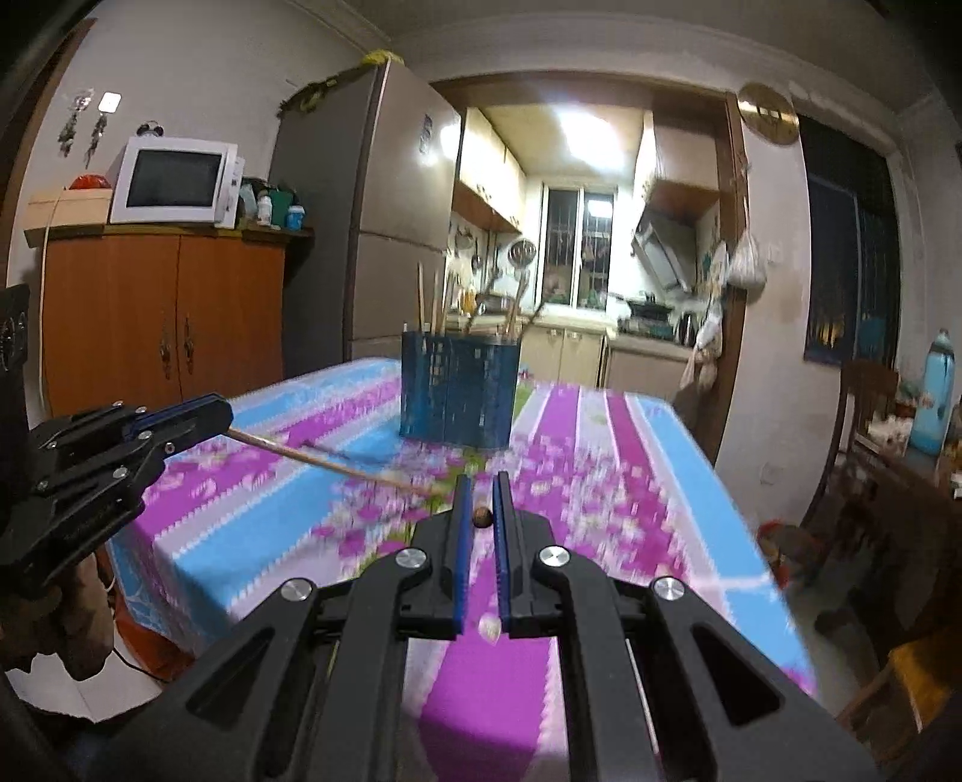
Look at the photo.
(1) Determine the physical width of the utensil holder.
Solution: 0.139 meters.
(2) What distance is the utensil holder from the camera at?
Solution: 0.429 meters.
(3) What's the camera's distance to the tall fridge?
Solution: 0.955 meters.
